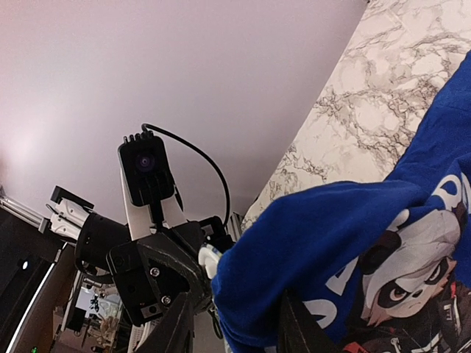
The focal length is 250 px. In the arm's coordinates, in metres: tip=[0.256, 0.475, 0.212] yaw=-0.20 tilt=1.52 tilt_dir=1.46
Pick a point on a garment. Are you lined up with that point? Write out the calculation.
Garment: pixel (373, 255)
Where the gripper would land if lowered straight down: (427, 328)
Gap right in the image ≈ 0.040 m, after correcting for the viewing angle (in raw pixels, the point is left of the landing spot)
Gap up in the image ≈ 0.015 m
Image right, in the arm's axes = (cos(yaw), sin(yaw)) = (cos(-0.20), sin(-0.20)) = (0.980, -0.199)
Image up, in the arm's axes = (-sin(yaw), cos(yaw)) = (0.199, 0.980)
Move = gap right × image right + gap up × image up = 0.040 × (0.980, -0.199) + 0.015 × (0.199, 0.980) = (0.042, 0.007) m
Goal = tip + move = (0.256, 0.475) + (0.042, 0.007) = (0.298, 0.482) m
Distance to move = √(0.042² + 0.007²) = 0.043 m
Lined up (within 0.02 m)? 0.043 ≥ 0.02, so no
